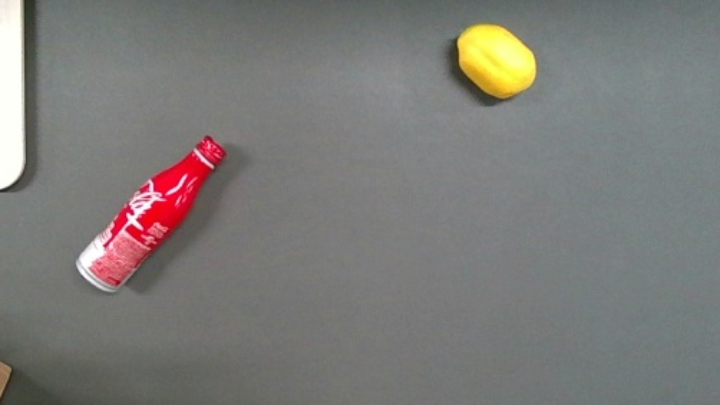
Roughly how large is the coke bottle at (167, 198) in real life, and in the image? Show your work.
Physical span ≈ 19.1 cm
Edge pixels: (88, 281), (218, 145)
Span in pixels = √((218 - 88)² + (281 - 145)²) = 188 px
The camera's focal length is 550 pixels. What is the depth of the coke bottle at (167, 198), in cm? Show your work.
Depth = focal length · physical span / span in pixels = 550 · 19.1 / 188 = 55.9 cm
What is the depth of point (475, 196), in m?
0.576
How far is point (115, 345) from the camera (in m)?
0.608
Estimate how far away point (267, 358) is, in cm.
60.5
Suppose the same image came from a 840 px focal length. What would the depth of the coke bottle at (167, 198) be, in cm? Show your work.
Depth = focal length · physical span / span in pixels = 840 · 19.1 / 188 = 85.3 cm
